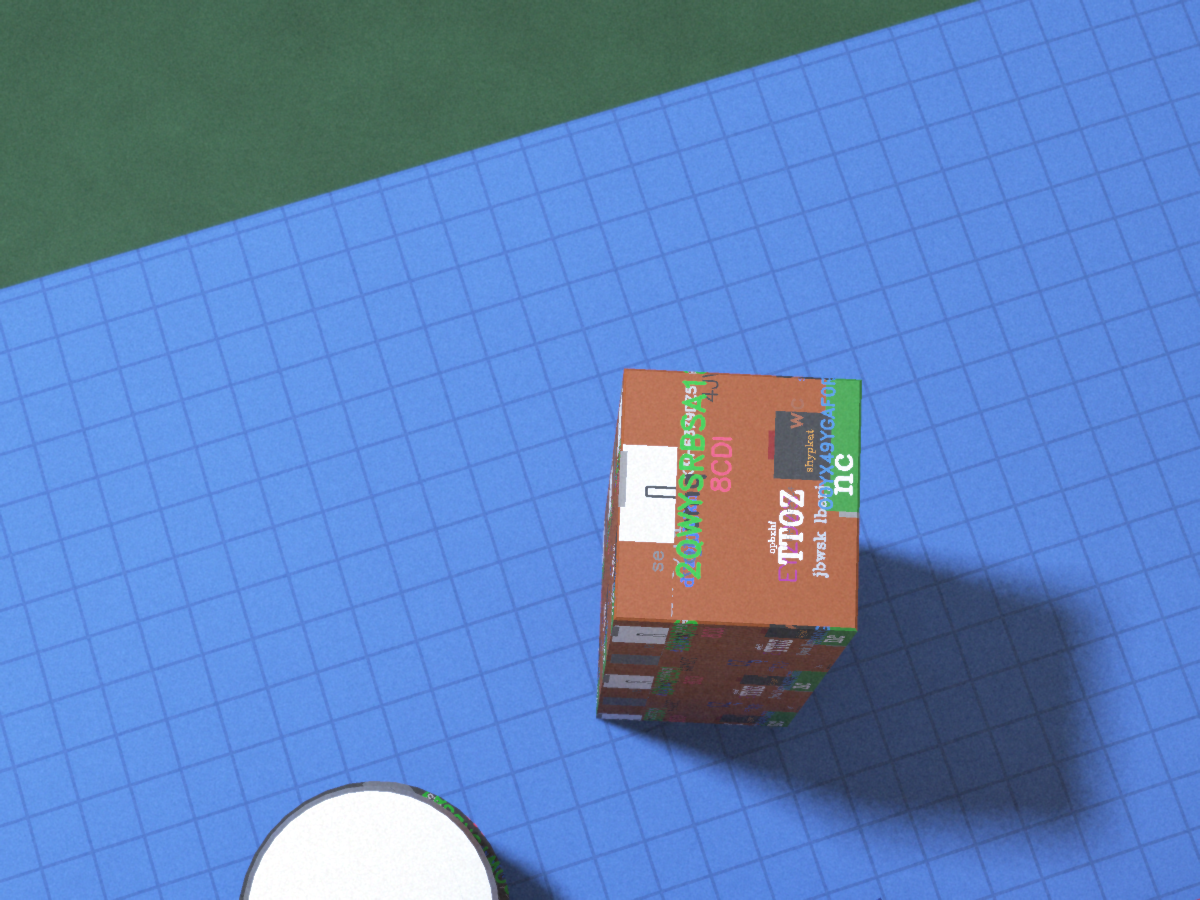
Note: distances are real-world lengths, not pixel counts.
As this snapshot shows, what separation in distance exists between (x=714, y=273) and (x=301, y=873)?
0.938 ft

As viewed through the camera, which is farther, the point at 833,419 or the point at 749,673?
the point at 749,673

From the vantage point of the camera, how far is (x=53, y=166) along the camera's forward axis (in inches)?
72.81

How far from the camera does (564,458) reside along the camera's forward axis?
0.947 m

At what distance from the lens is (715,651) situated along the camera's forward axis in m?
0.770

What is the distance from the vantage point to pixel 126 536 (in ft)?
3.070

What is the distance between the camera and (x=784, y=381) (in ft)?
2.434

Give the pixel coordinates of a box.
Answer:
(728, 545)

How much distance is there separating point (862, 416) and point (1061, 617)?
103 mm

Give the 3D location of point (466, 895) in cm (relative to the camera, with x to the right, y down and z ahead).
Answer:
(-4.2, 14.1, 81.4)

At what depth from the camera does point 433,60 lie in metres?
1.876

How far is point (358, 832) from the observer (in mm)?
817

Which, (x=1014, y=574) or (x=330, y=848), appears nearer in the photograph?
(x=330, y=848)

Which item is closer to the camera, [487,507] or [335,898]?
[335,898]

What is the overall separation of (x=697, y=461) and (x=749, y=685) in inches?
4.85

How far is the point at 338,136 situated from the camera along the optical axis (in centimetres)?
186.0

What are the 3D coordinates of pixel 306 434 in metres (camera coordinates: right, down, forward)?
(-0.108, -0.006, 0.947)

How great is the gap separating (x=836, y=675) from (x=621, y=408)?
219 millimetres
